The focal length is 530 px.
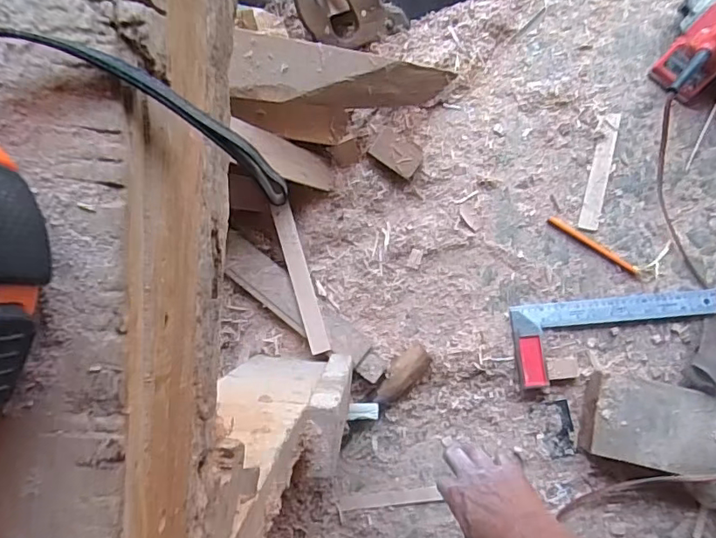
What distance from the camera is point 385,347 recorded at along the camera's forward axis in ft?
2.70

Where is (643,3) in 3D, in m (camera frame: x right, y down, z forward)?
(0.445, -0.415, 0.833)

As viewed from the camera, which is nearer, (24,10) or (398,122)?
(24,10)

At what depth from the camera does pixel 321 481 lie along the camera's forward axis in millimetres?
805

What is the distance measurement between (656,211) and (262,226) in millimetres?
604

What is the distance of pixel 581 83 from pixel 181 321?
831 millimetres

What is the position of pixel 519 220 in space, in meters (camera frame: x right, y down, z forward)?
(0.249, -0.075, 0.826)

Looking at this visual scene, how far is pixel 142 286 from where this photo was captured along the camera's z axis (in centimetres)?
14.8

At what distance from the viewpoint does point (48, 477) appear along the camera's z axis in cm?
13.7

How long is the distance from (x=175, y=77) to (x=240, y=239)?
0.65m

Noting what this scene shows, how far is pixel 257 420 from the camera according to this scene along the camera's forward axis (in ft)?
1.55

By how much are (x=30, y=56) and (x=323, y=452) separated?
1.546 ft

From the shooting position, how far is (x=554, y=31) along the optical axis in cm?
84.4

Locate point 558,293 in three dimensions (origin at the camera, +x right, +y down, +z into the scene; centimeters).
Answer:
(30.7, 3.8, 81.7)

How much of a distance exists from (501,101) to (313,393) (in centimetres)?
54.8

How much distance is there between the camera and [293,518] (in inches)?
31.05

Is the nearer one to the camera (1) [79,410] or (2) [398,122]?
(1) [79,410]

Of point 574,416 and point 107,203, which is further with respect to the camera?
point 574,416

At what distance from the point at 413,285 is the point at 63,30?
0.71m

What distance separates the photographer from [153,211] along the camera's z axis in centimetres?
15.2

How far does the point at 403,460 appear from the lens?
819 mm
